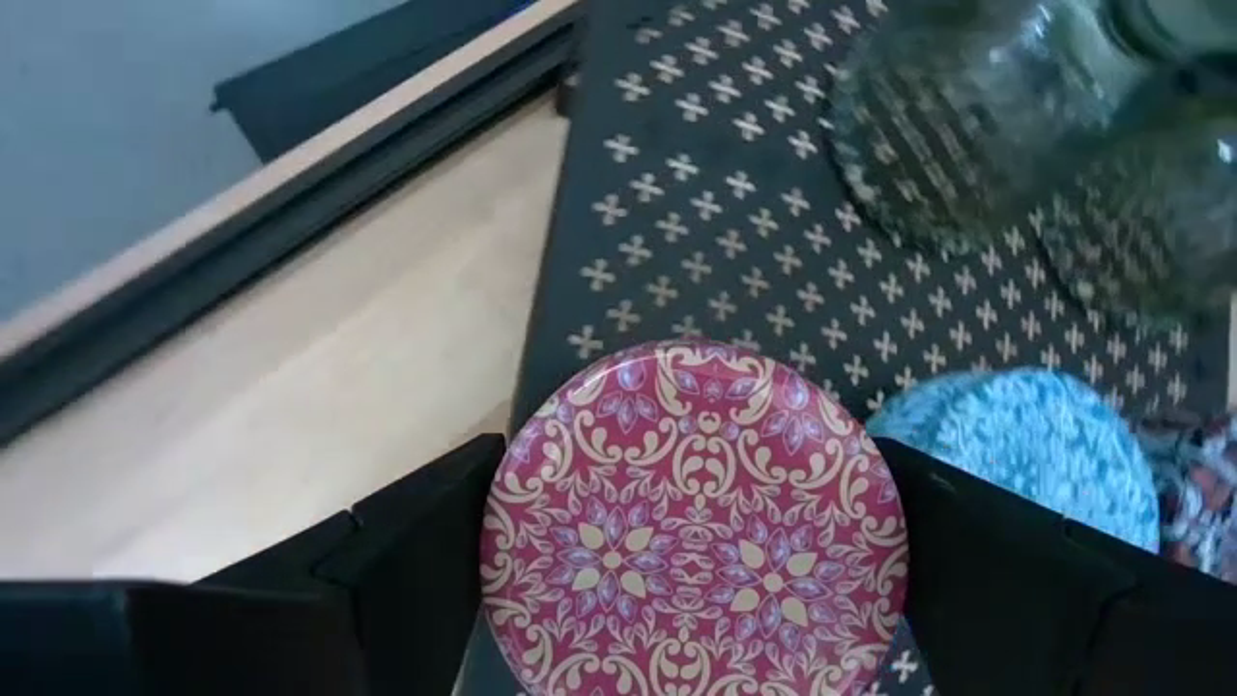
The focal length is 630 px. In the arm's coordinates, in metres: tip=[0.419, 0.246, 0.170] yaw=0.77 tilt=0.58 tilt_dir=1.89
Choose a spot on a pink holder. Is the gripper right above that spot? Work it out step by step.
Pink holder: at (694, 521)
Going straight down, the gripper lands at: (682, 463)
Offset right in the image ≈ -0.006 m
Offset up in the image ≈ -0.008 m
Image right, in the arm's axes = (cos(yaw), sin(yaw)) = (cos(0.77), sin(0.77)) = (0.718, 0.696)
Image up, in the arm's axes = (-sin(yaw), cos(yaw)) = (-0.696, 0.718)
Move = offset right × image right + offset up × image up = -0.006 × (0.718, 0.696) + (-0.008) × (-0.696, 0.718) = (0.001, -0.010) m
Goal = tip + move = (0.419, 0.246) + (0.001, -0.010) = (0.420, 0.236) m
Length of the move = √(0.001² + (-0.010)²) = 0.010 m
Lined up (within 0.02 m)? 0.010 < 0.02, so yes
